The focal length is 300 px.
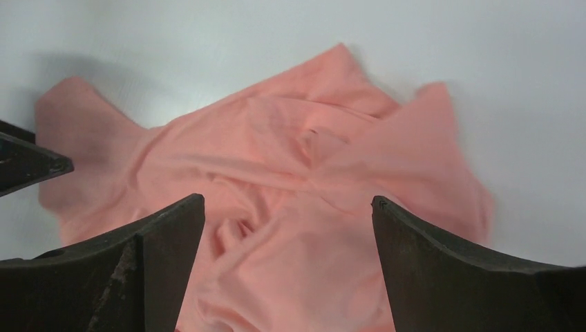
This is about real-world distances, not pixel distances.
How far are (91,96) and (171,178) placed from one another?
12.5 centimetres

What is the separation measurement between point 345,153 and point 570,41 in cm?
21.1

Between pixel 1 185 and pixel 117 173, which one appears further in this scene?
pixel 117 173

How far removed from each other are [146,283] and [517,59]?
1.034 ft

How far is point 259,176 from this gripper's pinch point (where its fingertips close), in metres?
0.138

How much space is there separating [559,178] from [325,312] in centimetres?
22.9

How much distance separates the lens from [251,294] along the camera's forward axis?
247mm

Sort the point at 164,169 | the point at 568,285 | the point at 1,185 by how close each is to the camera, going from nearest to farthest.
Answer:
the point at 568,285
the point at 1,185
the point at 164,169

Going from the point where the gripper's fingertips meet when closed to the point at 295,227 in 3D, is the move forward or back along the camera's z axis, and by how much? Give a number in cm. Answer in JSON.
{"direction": "forward", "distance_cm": 12.5}

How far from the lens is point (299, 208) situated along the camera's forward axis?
0.277 meters

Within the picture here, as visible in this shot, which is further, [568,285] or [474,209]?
[474,209]

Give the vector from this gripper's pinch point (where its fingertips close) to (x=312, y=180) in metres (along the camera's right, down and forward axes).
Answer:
(0.019, -0.004, 0.128)

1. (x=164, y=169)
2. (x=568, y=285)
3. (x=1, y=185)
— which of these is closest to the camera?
(x=568, y=285)

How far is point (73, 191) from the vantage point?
1.014 feet

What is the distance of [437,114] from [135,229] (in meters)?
0.250

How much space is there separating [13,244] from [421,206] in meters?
0.420

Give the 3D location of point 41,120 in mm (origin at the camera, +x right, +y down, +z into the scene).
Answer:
(-274, -48, 316)

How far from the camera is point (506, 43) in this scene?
0.258 metres

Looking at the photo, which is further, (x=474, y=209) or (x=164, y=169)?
(x=164, y=169)

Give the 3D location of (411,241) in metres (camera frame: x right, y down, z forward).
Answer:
(0.037, 0.025, 0.097)

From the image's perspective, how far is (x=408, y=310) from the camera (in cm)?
10.0

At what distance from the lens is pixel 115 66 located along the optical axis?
308mm

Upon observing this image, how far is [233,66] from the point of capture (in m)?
0.291

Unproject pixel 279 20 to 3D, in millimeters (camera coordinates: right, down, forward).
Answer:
(-18, -138, 285)

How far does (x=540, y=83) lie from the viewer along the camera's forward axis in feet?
0.831

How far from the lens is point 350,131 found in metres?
0.274

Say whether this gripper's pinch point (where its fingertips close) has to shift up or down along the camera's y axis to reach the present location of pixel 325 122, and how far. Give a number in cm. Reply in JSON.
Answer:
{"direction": "up", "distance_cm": 5.8}
